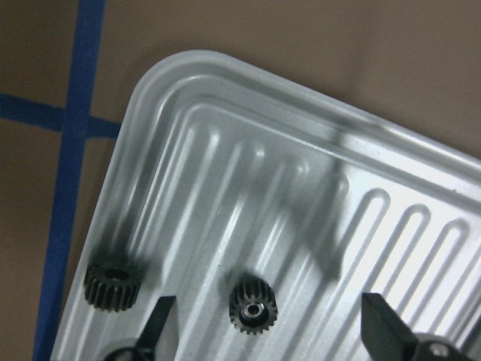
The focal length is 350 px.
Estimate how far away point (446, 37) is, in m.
0.139
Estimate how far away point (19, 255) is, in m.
0.158
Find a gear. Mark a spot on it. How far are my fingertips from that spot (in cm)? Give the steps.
Where the fingertips would meet: at (267, 306), depth ≈ 16.0 cm
Gear: at (252, 307), depth ≈ 15.6 cm
Forward = object depth - fingertip depth = 15.6 - 16.0 = -0.4 cm
Right of the fingertips ≈ -0.7 cm
Down from the fingertips ≈ -0.1 cm
Straight-line distance = sqrt(forward^2 + right^2 + down^2) = sqrt((-0.4)^2 + (-0.7)^2 + (-0.1)^2) = 0.8 cm
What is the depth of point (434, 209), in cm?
15.4
